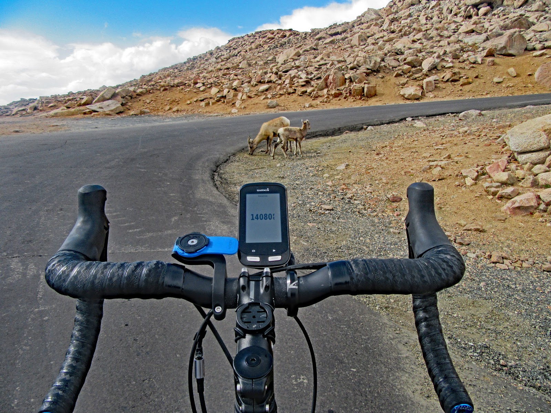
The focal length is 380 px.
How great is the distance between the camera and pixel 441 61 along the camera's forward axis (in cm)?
2533

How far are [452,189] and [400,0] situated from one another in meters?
54.7

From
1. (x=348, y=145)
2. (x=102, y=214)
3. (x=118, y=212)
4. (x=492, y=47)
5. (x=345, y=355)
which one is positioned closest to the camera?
(x=102, y=214)

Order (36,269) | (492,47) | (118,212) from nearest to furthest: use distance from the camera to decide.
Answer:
(36,269), (118,212), (492,47)

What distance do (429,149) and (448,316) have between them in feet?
22.2

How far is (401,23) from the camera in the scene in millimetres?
41750

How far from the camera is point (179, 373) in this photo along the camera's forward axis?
2.84 m

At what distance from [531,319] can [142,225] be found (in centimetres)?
504

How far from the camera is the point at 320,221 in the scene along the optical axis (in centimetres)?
638

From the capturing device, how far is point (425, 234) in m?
1.29

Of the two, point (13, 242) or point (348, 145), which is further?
point (348, 145)

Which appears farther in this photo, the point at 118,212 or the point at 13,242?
the point at 118,212

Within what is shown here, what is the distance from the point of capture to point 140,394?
8.67ft

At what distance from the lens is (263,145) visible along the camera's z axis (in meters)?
14.5

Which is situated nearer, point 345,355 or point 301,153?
point 345,355

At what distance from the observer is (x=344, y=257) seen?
16.4 feet

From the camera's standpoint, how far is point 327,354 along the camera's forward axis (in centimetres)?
303

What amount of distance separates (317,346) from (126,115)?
20916 mm

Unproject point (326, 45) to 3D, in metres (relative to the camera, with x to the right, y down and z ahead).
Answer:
(5.53, -17.34, 40.84)

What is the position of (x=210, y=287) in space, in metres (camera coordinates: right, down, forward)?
(-0.21, 0.26, 1.20)

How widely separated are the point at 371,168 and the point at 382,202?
2000mm

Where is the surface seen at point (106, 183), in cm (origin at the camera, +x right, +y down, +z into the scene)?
(-353, -48, 791)

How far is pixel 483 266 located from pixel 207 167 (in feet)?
23.3
